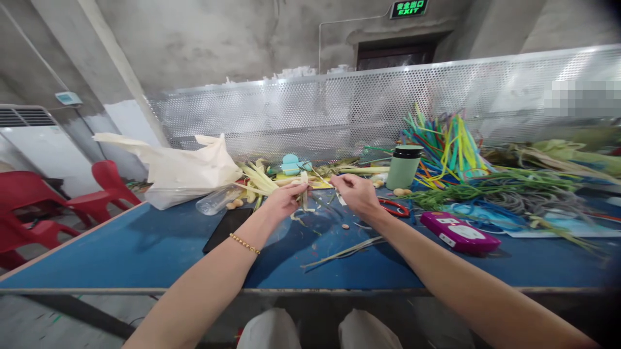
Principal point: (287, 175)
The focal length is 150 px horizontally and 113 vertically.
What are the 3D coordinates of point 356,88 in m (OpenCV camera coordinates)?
(0.298, -0.499, 0.649)

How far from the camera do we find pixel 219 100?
626 millimetres

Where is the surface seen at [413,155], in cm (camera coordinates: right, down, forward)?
(36.8, -7.9, 43.9)

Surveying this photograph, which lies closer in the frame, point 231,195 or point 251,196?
point 251,196

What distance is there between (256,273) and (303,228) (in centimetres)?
14.3

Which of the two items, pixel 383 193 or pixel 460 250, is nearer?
pixel 460 250

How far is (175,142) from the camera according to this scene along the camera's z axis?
28.52 inches

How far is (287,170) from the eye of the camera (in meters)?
0.693

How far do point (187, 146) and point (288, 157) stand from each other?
1.612 feet

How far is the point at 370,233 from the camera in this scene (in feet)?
1.064

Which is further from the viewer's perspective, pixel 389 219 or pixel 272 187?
pixel 272 187

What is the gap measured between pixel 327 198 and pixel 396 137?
20.37 inches

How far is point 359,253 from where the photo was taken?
276mm

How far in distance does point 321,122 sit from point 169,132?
717 millimetres

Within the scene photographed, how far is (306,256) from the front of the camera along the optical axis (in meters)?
0.276

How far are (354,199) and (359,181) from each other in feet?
0.164

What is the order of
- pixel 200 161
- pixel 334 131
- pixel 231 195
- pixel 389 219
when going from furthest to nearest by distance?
pixel 334 131 > pixel 231 195 > pixel 200 161 > pixel 389 219

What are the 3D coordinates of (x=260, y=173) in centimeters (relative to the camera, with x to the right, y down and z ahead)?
(-9.3, -0.9, 52.2)

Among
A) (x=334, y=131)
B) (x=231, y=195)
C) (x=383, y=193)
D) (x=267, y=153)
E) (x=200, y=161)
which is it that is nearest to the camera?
(x=200, y=161)

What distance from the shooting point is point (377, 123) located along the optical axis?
667 mm

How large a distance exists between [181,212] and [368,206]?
1.784 feet

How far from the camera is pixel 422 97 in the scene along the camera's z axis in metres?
0.596

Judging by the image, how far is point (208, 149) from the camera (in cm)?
35.3
